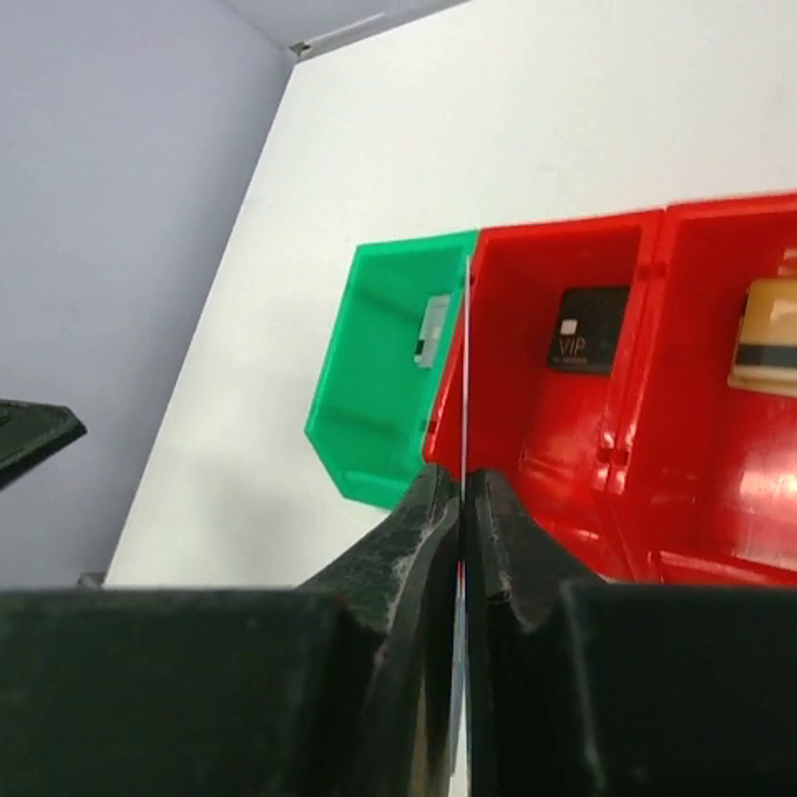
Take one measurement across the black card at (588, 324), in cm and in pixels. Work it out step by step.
Real size ≈ 5.4 cm
Opposite edges: (577, 370), (597, 288)
Size in pixels = √((597 − 577)² + (370 − 288)²) = 84 px
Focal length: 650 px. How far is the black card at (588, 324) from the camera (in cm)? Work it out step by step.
Depth = focal length × real size ÷ size in pixels = 650 × 5.4 ÷ 84 = 41.8 cm
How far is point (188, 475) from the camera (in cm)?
70.6
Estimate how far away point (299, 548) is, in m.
0.543
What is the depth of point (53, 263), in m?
0.742
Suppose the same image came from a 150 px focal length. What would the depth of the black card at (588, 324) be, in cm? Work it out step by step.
Depth = focal length × real size ÷ size in pixels = 150 × 5.4 ÷ 84 = 9.6 cm
